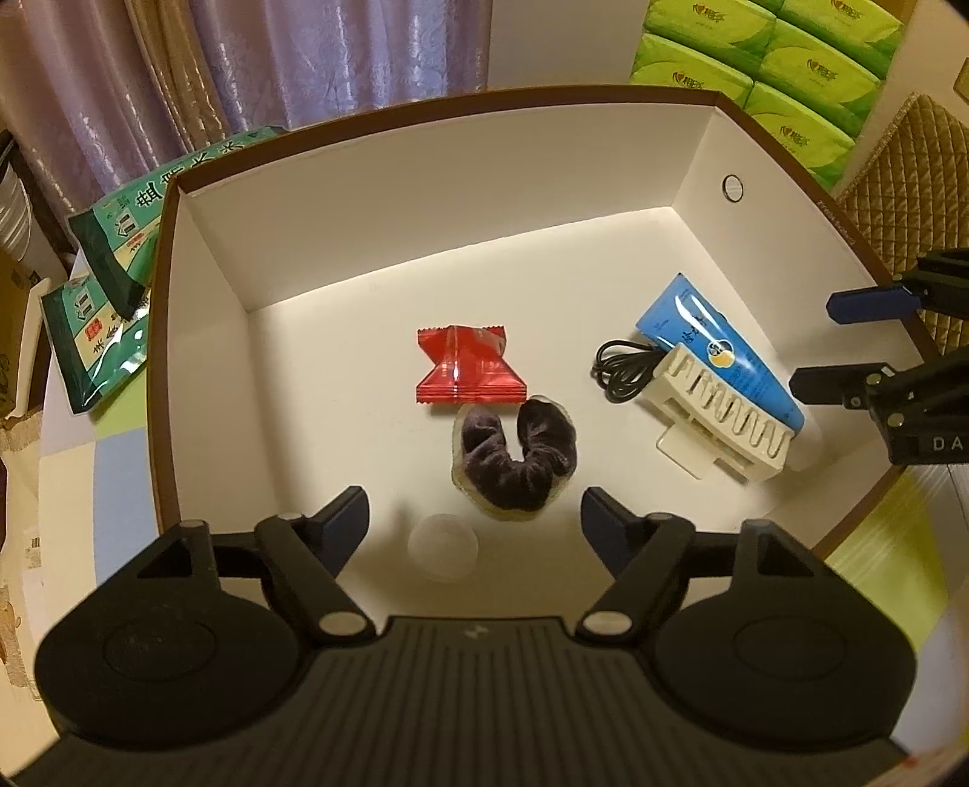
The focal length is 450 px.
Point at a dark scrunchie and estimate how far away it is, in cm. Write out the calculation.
Pixel: (513, 485)
Edge pixels: (462, 460), (577, 451)
Apparent span = sqrt((577 - 462)**2 + (460 - 451)**2) = 115 px
True span ~ 5.3 cm
Distance = focal length * true span / apparent span = 450 * 5.3 / 115 = 20.7 cm
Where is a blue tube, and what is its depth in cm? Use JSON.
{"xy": [681, 315], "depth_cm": 24.5}
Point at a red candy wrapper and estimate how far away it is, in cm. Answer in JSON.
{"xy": [472, 370], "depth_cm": 21.7}
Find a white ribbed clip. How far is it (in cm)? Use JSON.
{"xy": [714, 424], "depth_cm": 20.4}
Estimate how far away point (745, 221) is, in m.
0.27
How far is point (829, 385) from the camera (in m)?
0.15
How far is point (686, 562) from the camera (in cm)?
8.2
